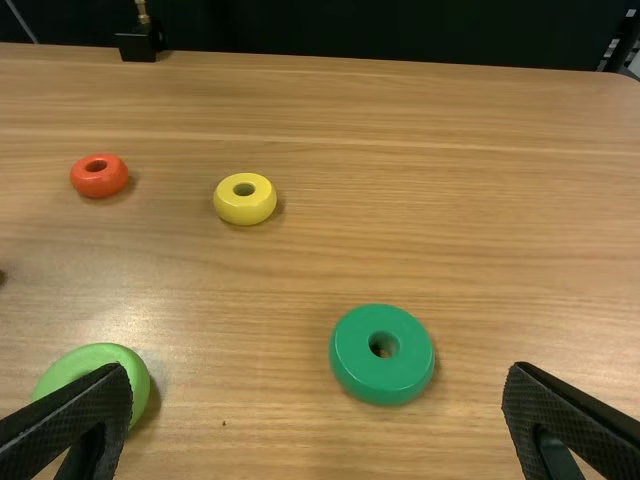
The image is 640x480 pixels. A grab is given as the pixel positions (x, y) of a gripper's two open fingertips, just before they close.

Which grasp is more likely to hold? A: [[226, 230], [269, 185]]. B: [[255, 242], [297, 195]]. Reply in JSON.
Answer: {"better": "A", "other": "slips"}

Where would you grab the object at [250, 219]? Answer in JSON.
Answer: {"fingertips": [[202, 209], [289, 201]]}

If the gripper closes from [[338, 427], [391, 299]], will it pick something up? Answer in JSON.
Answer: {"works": true}

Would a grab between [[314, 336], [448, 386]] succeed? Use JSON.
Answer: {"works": true}

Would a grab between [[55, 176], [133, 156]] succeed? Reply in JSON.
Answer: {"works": false, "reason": "slips"}

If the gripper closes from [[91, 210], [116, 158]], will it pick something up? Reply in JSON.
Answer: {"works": true}

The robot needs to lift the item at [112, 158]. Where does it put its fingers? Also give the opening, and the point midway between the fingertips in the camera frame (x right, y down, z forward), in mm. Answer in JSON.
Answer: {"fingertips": [[60, 195], [142, 171]], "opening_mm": 65, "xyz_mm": [-177, -50, 324]}

